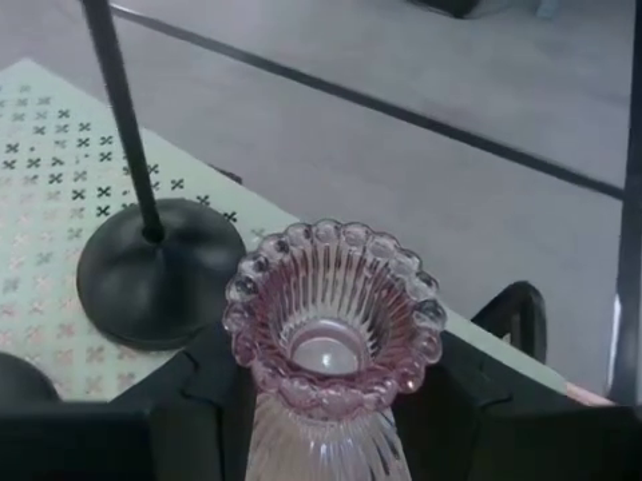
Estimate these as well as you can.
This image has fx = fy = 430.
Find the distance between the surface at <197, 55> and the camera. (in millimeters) 1790 millimeters.
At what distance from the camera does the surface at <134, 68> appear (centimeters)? 169 centimeters.
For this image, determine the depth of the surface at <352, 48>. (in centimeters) 195 centimeters.
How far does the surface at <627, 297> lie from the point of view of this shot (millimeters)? 1377 millimeters.
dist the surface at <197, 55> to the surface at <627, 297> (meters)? 1.77 meters.
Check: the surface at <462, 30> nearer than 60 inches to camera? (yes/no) No.
